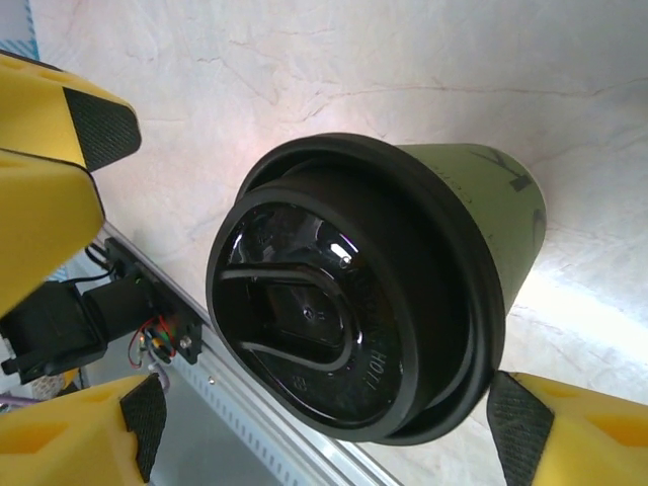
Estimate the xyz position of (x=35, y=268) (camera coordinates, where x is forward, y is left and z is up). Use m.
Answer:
(0.076, 0.055, -0.005)

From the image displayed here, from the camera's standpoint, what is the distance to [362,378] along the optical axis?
0.10 m

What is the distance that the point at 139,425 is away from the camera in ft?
0.27

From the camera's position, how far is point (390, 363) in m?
0.09

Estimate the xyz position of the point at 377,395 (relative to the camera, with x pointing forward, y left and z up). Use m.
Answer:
(0.093, -0.014, -0.035)

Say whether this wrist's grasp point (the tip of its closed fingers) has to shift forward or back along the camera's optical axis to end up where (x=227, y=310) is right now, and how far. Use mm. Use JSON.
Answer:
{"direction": "forward", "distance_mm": 25}

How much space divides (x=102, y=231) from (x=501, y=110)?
1.683ft

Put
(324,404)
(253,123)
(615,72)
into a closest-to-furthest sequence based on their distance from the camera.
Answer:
(324,404), (615,72), (253,123)

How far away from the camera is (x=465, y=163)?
12.5 centimetres

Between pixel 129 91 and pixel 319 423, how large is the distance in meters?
0.37

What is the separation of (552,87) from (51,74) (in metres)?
0.18

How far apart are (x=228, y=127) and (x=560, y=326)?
0.24 metres

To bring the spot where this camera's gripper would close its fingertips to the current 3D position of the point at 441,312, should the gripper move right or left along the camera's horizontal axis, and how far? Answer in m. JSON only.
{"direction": "right", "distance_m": 0.024}

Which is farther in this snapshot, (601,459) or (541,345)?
(541,345)

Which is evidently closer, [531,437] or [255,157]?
[531,437]

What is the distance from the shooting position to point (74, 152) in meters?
0.14

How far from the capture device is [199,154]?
0.32m

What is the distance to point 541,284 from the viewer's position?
17.8 cm

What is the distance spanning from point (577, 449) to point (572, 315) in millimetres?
131

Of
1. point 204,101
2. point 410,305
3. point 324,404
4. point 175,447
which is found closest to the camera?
point 410,305

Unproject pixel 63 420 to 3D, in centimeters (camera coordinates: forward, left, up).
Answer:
(6.9, 4.5, -3.1)

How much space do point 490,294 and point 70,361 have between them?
0.41 metres

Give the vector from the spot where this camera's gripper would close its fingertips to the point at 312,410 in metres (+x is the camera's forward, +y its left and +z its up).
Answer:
(0.020, 0.003, -0.012)

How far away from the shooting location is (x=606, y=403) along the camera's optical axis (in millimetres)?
72

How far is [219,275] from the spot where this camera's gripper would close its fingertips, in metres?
0.05

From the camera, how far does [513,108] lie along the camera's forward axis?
164 millimetres

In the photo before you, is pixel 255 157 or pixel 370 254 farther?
pixel 255 157
